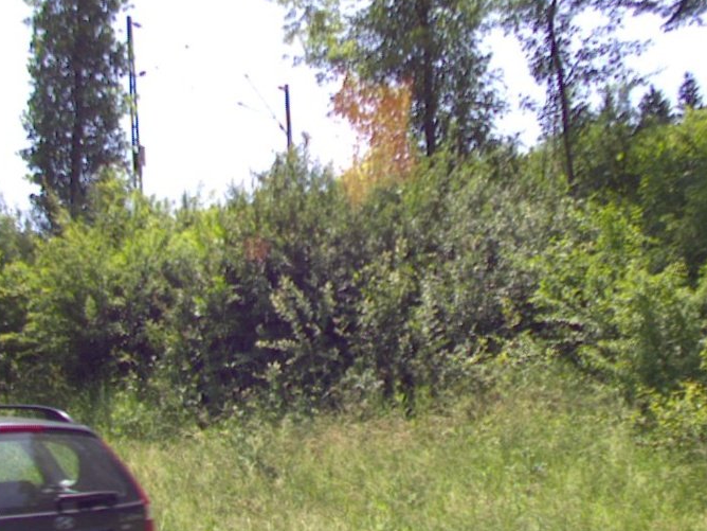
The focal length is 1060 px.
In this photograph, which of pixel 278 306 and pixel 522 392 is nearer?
pixel 522 392

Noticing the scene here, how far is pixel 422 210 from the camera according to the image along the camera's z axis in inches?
737

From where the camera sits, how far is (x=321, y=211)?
56.2ft

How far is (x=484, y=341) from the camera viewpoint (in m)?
14.6

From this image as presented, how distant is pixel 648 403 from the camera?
1285 cm

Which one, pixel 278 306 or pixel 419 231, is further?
pixel 419 231

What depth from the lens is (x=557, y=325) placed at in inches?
638

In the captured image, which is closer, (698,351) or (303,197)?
(698,351)

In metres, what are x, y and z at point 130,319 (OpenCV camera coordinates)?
(-4.25, 0.99, 19.88)

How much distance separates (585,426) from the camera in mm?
12745

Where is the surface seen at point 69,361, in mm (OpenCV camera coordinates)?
(-5399, 1754, 19613)

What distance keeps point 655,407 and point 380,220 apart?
6505mm

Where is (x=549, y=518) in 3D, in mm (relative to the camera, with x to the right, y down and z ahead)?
(1939, 2439, 10476)

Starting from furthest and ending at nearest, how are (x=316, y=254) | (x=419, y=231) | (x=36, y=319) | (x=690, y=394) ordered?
(x=36, y=319) > (x=419, y=231) > (x=316, y=254) > (x=690, y=394)

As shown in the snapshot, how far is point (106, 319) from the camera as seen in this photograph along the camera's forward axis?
1987cm

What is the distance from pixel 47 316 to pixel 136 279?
1913mm

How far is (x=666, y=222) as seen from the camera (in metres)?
16.8

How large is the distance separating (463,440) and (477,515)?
2650 millimetres

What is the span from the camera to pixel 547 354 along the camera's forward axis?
15841 millimetres

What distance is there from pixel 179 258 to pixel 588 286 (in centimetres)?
692

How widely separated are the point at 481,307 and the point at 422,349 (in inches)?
62.1

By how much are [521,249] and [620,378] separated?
14.6 ft

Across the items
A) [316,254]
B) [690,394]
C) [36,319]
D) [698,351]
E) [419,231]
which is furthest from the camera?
[36,319]
